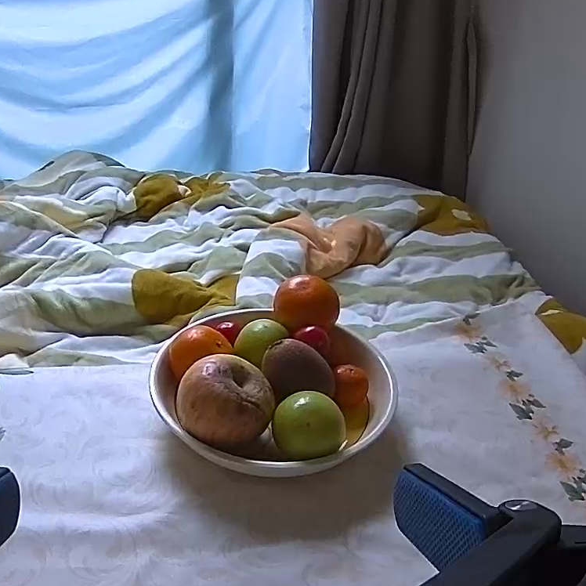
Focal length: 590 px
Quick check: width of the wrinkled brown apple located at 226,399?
around 6.9 centimetres

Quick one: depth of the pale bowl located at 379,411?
around 44.3 centimetres

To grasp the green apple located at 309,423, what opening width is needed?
around 5.2 centimetres

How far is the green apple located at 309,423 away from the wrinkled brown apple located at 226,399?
around 5.8 centimetres

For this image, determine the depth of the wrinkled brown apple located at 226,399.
around 39.3 centimetres

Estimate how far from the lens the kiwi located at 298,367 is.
around 43.8 centimetres

